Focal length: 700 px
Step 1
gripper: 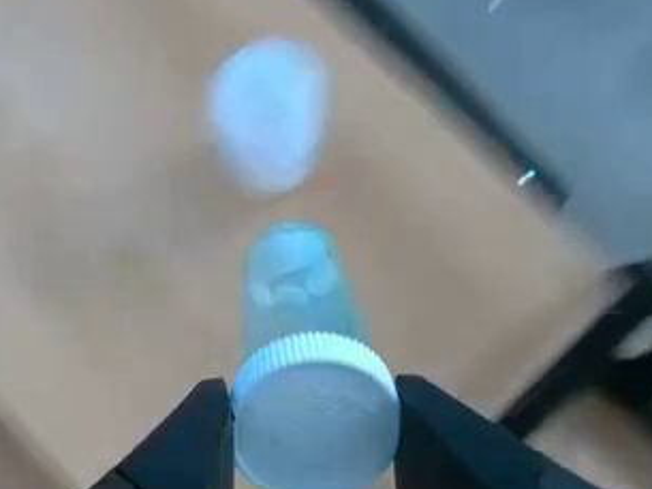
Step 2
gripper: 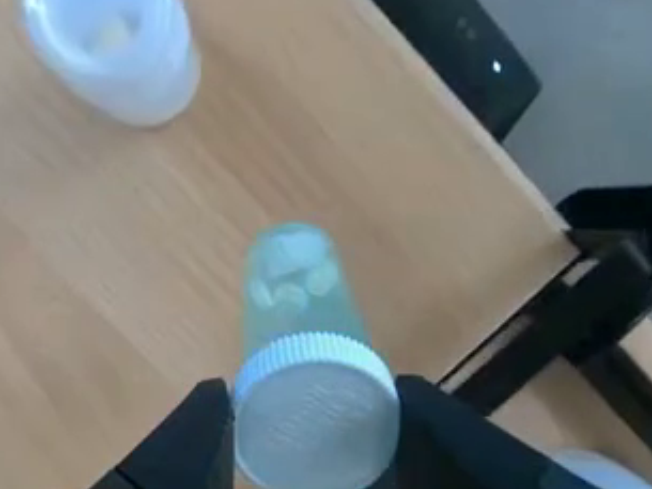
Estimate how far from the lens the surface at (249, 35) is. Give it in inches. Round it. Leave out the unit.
8
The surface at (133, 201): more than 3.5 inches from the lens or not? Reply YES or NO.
YES.
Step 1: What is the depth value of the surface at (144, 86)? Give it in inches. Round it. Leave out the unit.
11
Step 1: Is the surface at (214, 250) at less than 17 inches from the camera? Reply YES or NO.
YES.
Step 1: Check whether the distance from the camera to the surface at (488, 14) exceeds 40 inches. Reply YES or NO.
YES.
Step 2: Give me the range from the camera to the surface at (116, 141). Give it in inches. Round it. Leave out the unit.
8
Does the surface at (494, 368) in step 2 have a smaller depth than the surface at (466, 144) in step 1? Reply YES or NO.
YES.
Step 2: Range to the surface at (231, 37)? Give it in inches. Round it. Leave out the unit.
8
